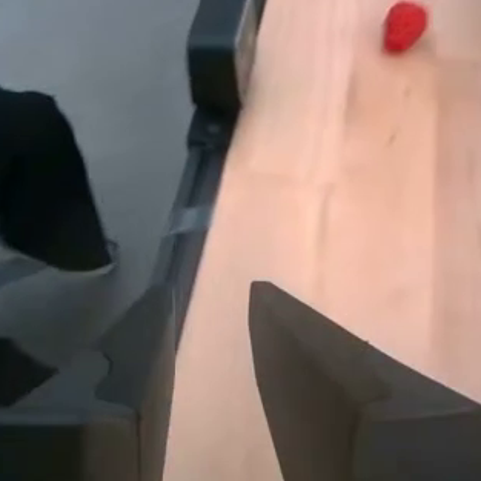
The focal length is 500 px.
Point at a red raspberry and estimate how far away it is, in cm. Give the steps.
Location: (406, 25)
Edge pixels: (405, 0), (405, 49)
Span in the image = 49 - 0 = 49 px
Real span ≈ 2.7 cm
Depth = focal length · real span / span in the image = 500 · 2.7 / 49 = 27.6 cm
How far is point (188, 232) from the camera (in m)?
0.246
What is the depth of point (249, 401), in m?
0.204
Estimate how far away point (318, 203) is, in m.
0.245
